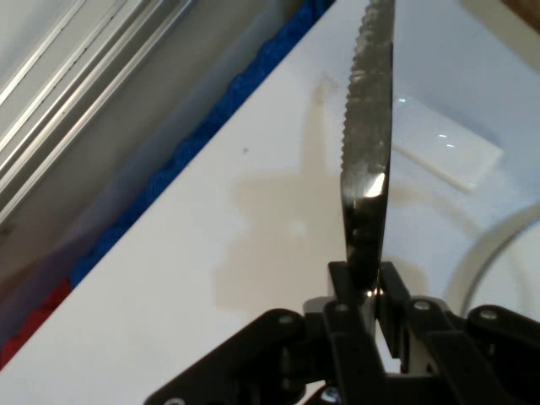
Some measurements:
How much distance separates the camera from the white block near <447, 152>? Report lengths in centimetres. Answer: 31.4 cm
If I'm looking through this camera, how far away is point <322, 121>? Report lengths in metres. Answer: 0.355 m
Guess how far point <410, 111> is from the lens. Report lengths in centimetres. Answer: 32.3 cm
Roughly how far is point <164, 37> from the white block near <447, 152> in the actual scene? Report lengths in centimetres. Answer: 28.4 cm
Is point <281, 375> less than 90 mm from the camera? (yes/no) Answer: No
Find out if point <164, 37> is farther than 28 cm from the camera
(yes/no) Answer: Yes
